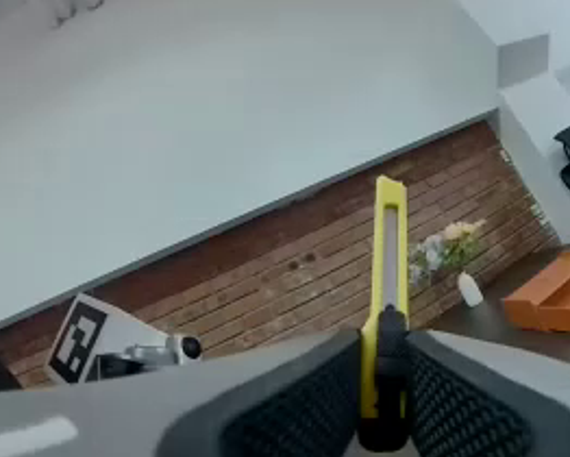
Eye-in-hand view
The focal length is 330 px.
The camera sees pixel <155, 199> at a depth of 121.0cm.
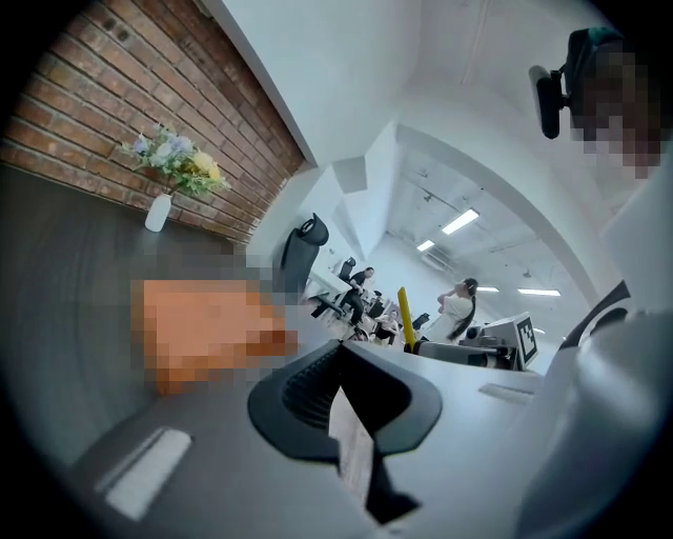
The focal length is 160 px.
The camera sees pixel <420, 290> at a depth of 458.0cm.
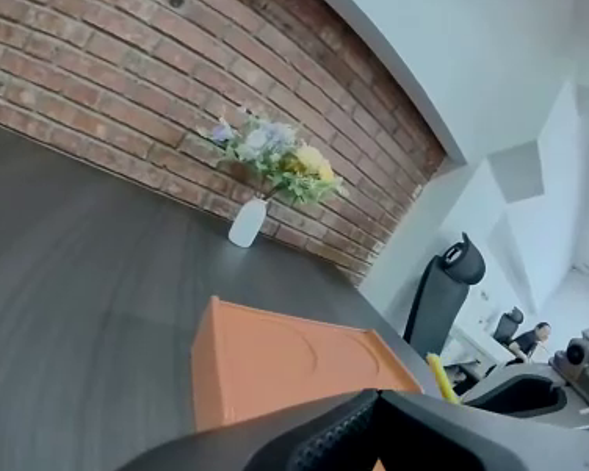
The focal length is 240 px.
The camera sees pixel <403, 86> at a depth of 67.1cm.
